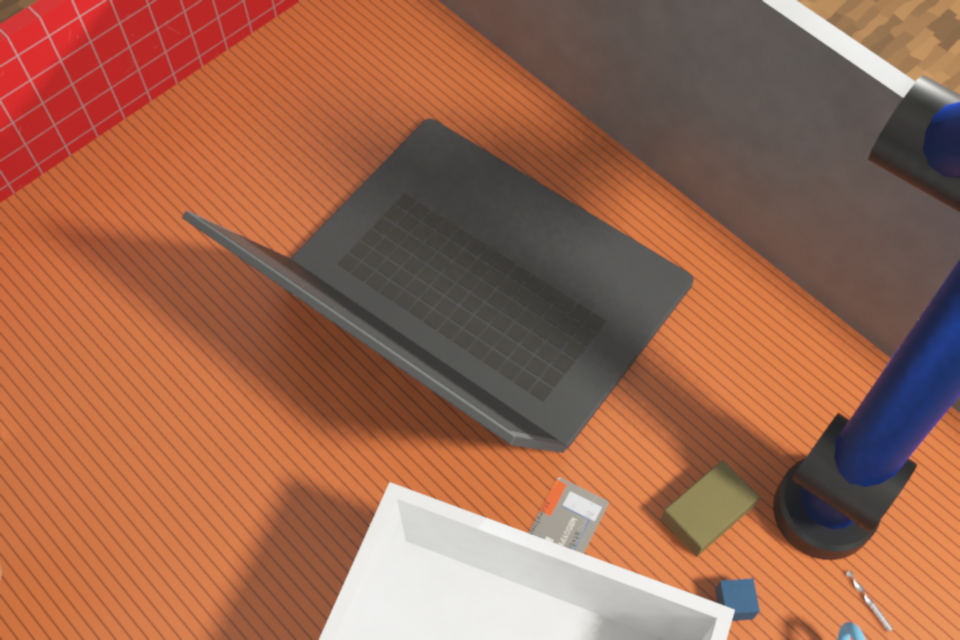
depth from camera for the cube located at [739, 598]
approximately 1016 millimeters
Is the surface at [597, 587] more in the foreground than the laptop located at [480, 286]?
yes
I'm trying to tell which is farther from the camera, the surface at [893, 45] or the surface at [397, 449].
the surface at [893, 45]
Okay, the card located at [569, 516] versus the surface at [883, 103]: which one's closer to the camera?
the surface at [883, 103]
